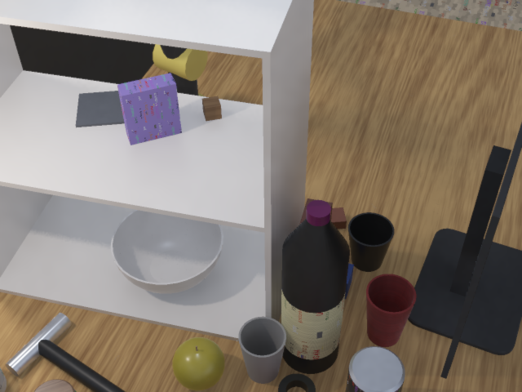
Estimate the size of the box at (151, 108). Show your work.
True span ≈ 7.8 cm
Edge pixels: (123, 115), (178, 103)
Span in the image = √((178 - 123)² + (115 - 103)²) = 56 px
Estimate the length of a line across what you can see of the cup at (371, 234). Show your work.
True span ≈ 9.8 cm
Edge pixels: (371, 212), (371, 271)
Span in the image = 271 - 212 = 59 px
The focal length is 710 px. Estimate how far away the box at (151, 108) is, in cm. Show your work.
Distance = focal length · true span / span in the image = 710 · 7.8 / 56 = 98.9 cm
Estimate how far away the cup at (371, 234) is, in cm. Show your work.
Distance = focal length · true span / span in the image = 710 · 9.8 / 59 = 117.9 cm
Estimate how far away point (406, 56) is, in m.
1.637
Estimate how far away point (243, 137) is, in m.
1.026
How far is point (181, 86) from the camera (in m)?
1.402
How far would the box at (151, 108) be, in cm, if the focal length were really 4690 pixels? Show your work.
Distance = focal length · true span / span in the image = 4690 · 7.8 / 56 = 653.2 cm
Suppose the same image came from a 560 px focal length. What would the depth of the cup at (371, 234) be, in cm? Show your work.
Distance = focal length · true span / span in the image = 560 · 9.8 / 59 = 93.0 cm
